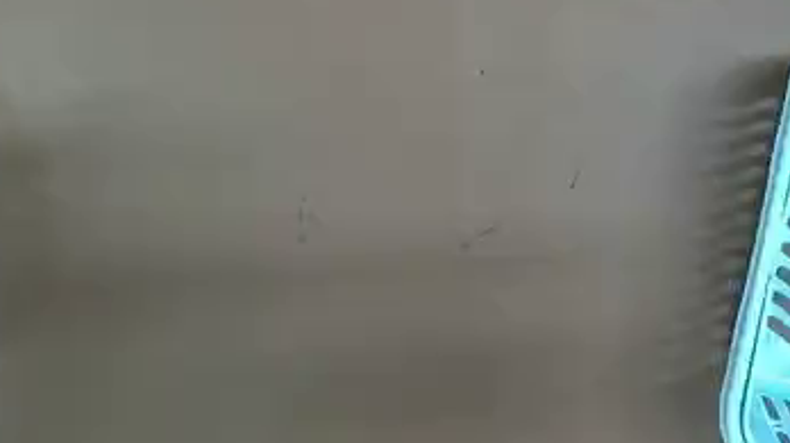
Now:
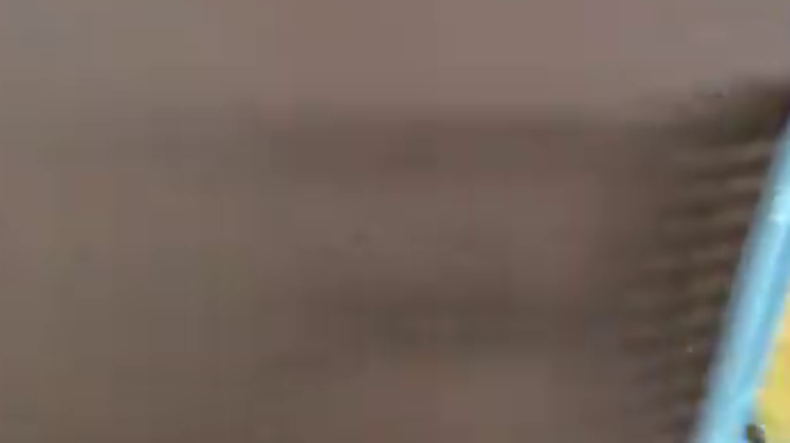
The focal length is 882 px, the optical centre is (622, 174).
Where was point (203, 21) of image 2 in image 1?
[390, 45]
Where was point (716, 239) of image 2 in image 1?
[743, 165]
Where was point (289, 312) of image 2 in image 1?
[455, 239]
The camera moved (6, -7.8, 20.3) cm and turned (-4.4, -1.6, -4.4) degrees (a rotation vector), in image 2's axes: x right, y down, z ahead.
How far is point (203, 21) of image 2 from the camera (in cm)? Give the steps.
Same point in image 1: (390, 45)
Lens distortion: small
Without the rotation = (390, 45) rotated by (4.4, 1.6, 4.4) degrees = (426, -41)
Shift in x = 426 - 203 = 223 px
Pixels from centre = 426 - 622 = -196 px
Depth = (focal length · move right - pixels from centre · move ahead) / shift = (882 · 6 - (-196) · 20.3) / 223 = (5292 - (-3978.8)) / 223 = 9270.8 / 223 = 41.6 cm
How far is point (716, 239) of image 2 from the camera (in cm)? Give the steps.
Same point in image 1: (743, 165)
Lens distortion: small
Without the rotation = (743, 165) rotated by (4.4, 1.6, 4.4) degrees = (772, 107)
Shift in y = 107 - 239 = -132 px
Pixels from centre = 107 - 174 = -67 px
Depth = (focal length · move down - pixels from centre · move ahead) / shift = (882 · (-7.8) - (-67) · 20.3) / (-132) = (-6879.6 - (-1360.1)) / (-132) = -5519.5 / (-132) = 41.8 cm
